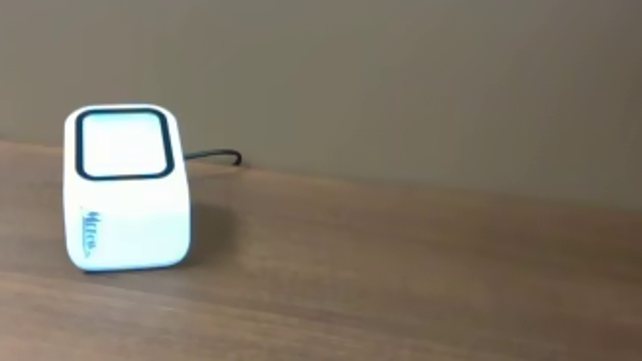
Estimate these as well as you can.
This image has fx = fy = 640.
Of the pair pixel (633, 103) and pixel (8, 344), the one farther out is pixel (633, 103).
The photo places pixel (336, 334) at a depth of 41.2 centimetres.
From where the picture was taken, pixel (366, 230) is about 54.2 centimetres away.
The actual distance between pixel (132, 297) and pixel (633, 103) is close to 45.2 centimetres.
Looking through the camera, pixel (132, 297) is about 42.3 centimetres away.
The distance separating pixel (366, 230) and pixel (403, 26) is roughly 18.2 centimetres.
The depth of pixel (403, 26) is 57.3 centimetres.
